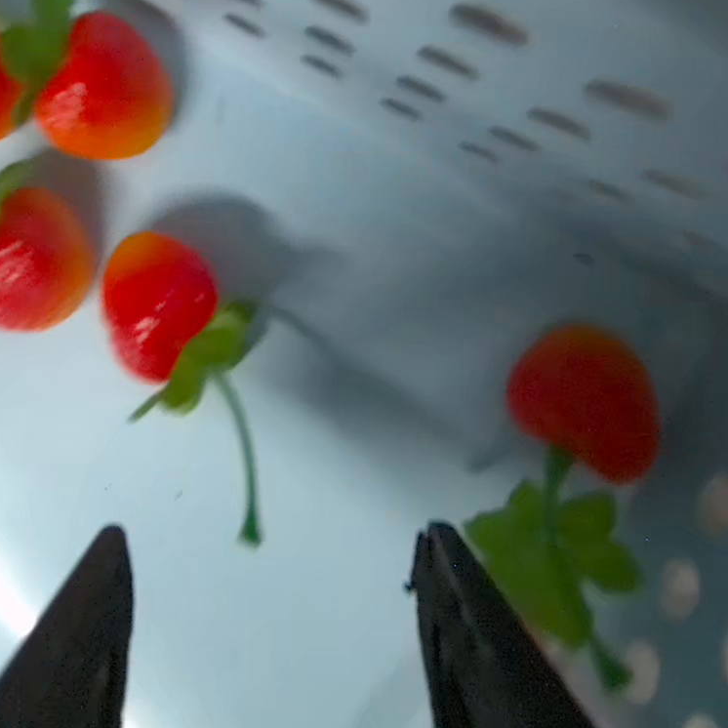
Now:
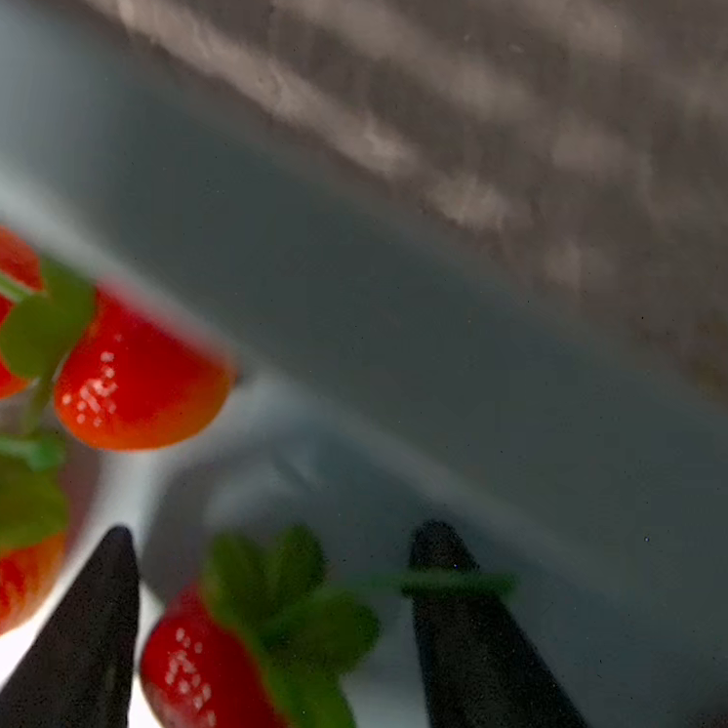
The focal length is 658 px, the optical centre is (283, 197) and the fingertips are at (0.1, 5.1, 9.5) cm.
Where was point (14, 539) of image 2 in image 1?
[22, 226]
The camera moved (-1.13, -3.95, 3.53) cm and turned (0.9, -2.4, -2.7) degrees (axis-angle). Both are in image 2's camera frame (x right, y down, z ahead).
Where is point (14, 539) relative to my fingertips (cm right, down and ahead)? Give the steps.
In image 1: (22, 226)
Lens distortion: small
Corrected for the turn = (22, 226) rotated by (-0.9, 2.4, 2.7) degrees = (52, 224)
Shift in y = 224 − 539 = -315 px
Pixels from centre = 224 − 197 = 27 px
Depth = (focal length × move down − pixels from centre × move ahead) ÷ shift = (658 × (-3.95) − 27 × 3.53) ÷ (-315) = (-2599.1 − 95.31) ÷ (-315) = -2694.41 ÷ (-315) = 8.6 cm
Right of the camera ≈ -3.5 cm
Down from the camera ≈ 4.2 cm
Offset = (right, down, depth) − fingertips = (-3.5, 4.2, 8.6) − (0.1, 5.1, 9.5) = (-3.6, -0.9, -0.9) cm
If I closed now, would that point be between the fingertips? maybe
